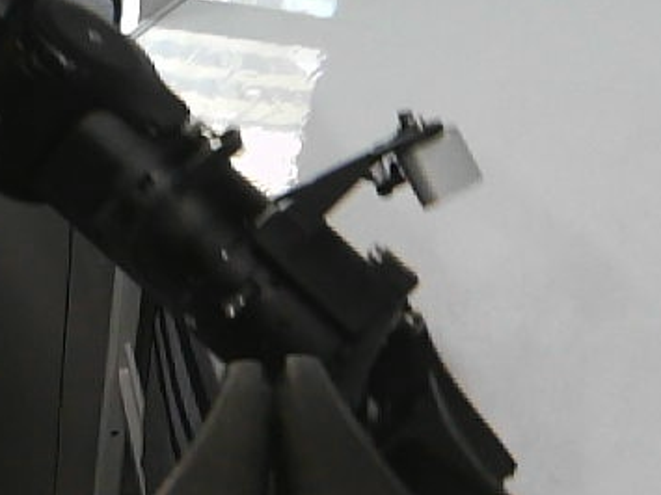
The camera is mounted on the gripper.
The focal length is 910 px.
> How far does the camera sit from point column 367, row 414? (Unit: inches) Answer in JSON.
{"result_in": 11.6}
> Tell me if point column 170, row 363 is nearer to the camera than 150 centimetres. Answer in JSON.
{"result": true}
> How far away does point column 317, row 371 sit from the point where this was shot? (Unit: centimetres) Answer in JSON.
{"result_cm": 10.9}
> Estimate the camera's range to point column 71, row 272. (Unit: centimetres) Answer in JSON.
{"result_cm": 114.4}
